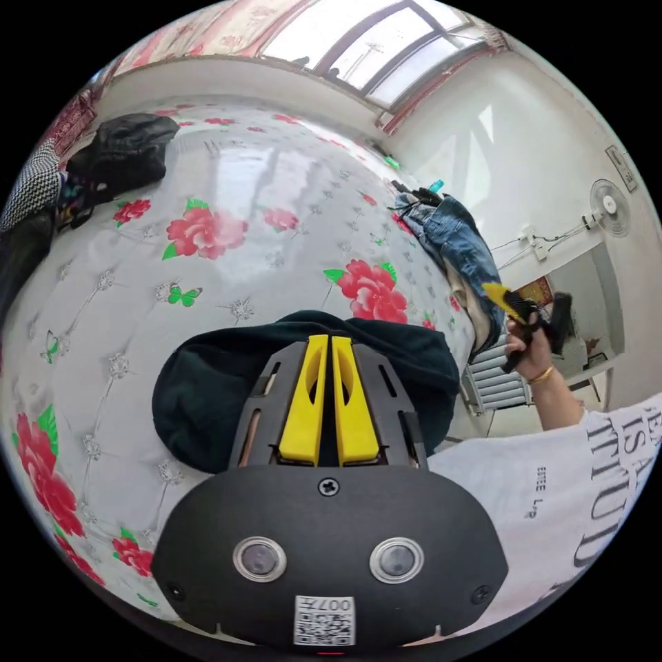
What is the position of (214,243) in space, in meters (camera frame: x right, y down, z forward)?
(-0.182, -0.143, 0.246)

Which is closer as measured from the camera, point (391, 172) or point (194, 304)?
point (194, 304)

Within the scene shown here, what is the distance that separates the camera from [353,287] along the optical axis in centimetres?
36.2

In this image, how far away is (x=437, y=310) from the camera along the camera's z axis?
20.61 inches

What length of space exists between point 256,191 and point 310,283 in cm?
25.7

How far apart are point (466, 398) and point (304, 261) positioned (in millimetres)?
2460

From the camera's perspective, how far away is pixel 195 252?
0.741 ft

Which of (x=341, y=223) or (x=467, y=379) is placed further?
(x=467, y=379)

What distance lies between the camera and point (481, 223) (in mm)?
1181

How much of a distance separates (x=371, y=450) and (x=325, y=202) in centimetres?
54.1

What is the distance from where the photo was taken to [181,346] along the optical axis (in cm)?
17.9

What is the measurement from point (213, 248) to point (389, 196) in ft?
2.73

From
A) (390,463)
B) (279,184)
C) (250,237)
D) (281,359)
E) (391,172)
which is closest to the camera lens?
(390,463)

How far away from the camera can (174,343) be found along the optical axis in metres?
0.18

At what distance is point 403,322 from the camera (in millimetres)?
404

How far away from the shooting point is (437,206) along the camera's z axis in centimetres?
62.6

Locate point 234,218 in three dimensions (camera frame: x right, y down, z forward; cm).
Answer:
(-17.4, -20.7, 27.8)

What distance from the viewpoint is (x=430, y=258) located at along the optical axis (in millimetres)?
661

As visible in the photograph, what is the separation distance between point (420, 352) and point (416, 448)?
35.2 cm

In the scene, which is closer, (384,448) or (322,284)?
(384,448)

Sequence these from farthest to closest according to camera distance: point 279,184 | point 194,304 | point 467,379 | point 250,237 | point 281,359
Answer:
point 467,379, point 279,184, point 250,237, point 194,304, point 281,359

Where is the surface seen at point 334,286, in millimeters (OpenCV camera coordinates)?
(4, -89, 338)

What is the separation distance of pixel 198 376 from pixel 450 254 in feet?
2.69
